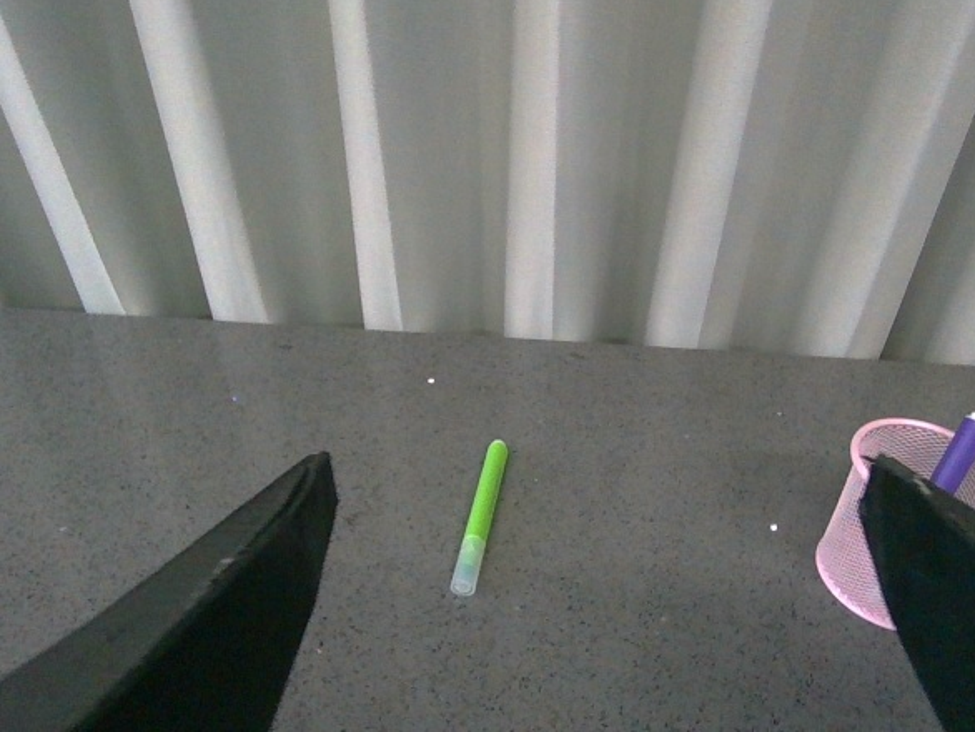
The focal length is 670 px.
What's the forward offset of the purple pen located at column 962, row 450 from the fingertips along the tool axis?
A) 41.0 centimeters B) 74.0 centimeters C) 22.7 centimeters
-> C)
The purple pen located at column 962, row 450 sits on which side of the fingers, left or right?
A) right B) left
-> A)
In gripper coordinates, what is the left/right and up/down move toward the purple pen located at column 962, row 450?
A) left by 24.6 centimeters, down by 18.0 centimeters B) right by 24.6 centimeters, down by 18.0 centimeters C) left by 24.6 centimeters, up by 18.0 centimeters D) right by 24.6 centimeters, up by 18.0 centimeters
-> B)
